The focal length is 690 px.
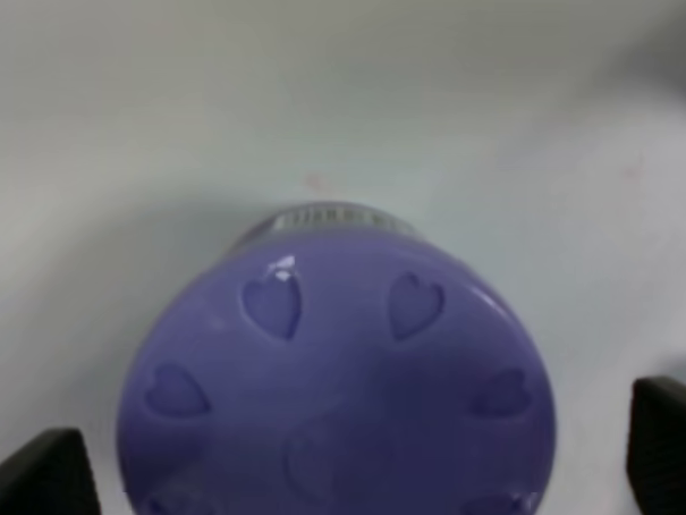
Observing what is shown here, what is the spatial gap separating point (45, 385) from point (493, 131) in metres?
0.127

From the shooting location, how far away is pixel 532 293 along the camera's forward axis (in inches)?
6.65

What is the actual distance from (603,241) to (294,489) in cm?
9.6

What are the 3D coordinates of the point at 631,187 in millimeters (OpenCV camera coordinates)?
(68, -16, 162)

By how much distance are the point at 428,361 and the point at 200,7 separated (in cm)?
9.3

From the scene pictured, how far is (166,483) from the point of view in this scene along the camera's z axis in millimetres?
117

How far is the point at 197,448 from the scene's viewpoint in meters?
0.115

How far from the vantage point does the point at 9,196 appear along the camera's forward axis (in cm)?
16.3

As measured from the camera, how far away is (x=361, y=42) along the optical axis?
153mm

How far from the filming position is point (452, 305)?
11.0 centimetres

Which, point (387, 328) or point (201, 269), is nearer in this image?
point (387, 328)

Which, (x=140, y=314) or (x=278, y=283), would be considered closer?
(x=278, y=283)

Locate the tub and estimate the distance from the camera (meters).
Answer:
(338, 381), 0.112 meters

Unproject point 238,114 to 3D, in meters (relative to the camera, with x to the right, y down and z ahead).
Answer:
(-0.024, -0.033, 0.157)

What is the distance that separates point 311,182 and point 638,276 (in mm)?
83

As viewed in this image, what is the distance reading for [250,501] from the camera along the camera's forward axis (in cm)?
11.8

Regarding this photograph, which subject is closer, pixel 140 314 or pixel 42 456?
pixel 42 456

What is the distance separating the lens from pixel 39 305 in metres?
0.170
